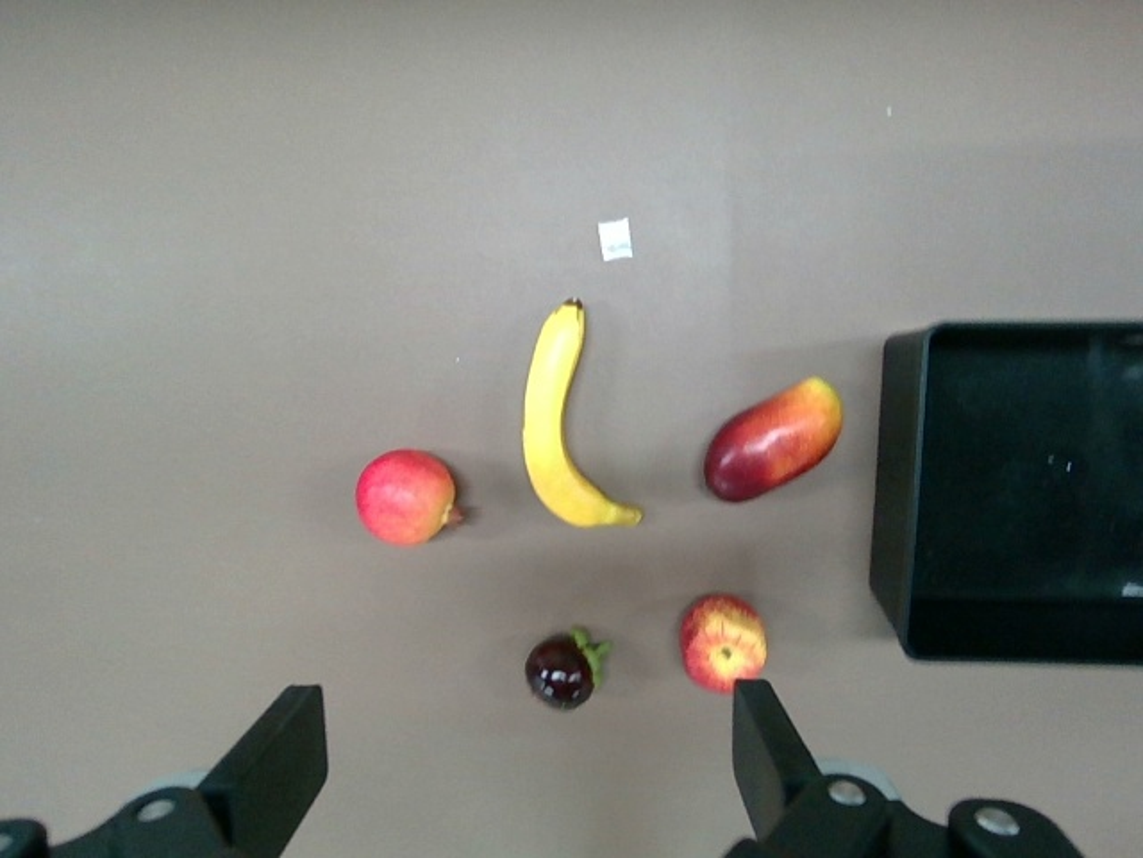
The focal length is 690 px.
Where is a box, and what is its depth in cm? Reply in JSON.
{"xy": [1018, 635], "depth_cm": 51.2}
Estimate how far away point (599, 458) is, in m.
0.586
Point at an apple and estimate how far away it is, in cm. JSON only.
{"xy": [722, 640], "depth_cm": 53.9}
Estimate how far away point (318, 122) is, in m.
0.556
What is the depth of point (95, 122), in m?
0.569
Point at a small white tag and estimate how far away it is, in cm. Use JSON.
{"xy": [613, 240], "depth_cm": 55.5}
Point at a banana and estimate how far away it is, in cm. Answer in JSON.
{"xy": [545, 422], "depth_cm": 55.5}
